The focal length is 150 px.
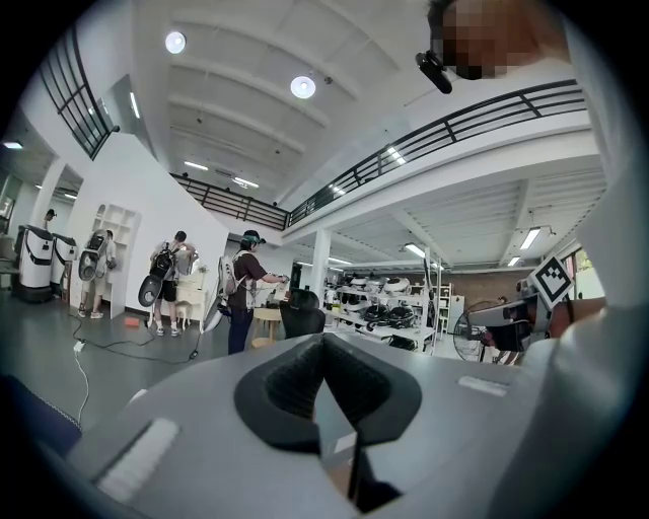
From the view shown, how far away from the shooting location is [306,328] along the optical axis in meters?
1.22

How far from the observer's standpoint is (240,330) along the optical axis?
4.757ft

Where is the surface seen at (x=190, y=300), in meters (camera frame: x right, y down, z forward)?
(-2.294, 0.735, 2.066)

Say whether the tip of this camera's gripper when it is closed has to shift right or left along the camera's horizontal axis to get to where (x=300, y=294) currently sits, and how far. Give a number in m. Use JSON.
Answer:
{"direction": "left", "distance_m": 0.206}

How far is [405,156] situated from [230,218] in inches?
184.19

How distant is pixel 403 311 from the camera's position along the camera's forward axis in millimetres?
1822

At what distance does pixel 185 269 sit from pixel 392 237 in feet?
15.58

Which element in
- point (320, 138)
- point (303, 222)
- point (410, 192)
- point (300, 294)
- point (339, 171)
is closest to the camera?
point (300, 294)

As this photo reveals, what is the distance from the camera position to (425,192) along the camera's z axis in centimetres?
153.0

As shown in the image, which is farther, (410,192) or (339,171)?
(339,171)

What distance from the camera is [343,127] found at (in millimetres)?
3774

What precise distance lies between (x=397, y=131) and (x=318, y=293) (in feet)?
17.29

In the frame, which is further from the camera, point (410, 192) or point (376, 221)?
point (376, 221)

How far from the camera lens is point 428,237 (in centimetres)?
324.8

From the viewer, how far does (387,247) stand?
4716mm

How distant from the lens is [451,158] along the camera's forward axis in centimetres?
121.5

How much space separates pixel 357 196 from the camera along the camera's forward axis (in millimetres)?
2340

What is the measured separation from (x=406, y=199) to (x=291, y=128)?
497.7 cm

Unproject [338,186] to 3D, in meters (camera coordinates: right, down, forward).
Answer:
(0.338, -1.746, 3.494)

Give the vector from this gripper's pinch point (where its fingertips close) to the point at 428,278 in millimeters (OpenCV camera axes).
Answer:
(1103, 166, 1328)

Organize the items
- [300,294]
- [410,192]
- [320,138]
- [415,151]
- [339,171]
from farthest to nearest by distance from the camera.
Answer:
[339,171] → [320,138] → [415,151] → [410,192] → [300,294]

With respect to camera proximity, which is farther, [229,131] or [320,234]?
[229,131]

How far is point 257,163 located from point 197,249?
17.194ft

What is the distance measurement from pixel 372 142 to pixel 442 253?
14.215 feet

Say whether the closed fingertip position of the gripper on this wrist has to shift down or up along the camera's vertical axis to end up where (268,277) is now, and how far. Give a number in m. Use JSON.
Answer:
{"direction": "down", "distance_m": 0.165}

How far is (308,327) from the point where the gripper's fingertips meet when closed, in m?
1.23

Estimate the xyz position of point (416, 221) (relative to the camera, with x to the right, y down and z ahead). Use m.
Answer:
(1.845, -0.729, 2.751)
